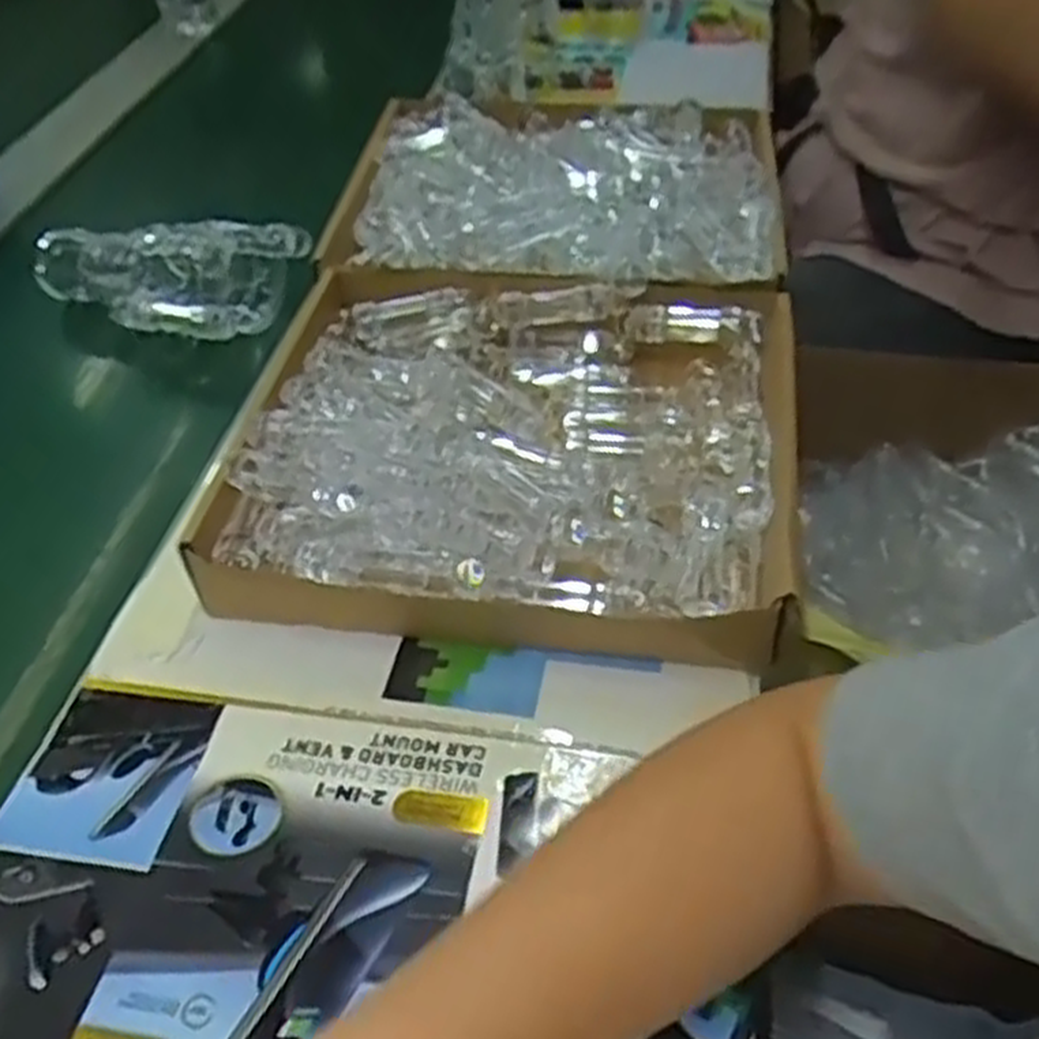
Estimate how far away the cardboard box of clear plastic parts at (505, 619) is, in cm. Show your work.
Opposite edges: (186, 529), (793, 588)
Physical size ≈ 35.5 cm
Size in pixels = √((793 - 186)² + (588 - 529)²) = 610 px
Focal length ≈ 1020 px
Depth = focal length · physical size / size in pixels = 1020 · 35.5 / 610 = 59.4 cm
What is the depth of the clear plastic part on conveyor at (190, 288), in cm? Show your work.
Opposite edges: (36, 240), (307, 256)
Physical size ≈ 20.1 cm
Size in pixels = √((307 - 36)² + (256 - 240)²) = 271 px
Depth = focal length · physical size / size in pixels = 1020 · 20.1 / 271 = 75.7 cm
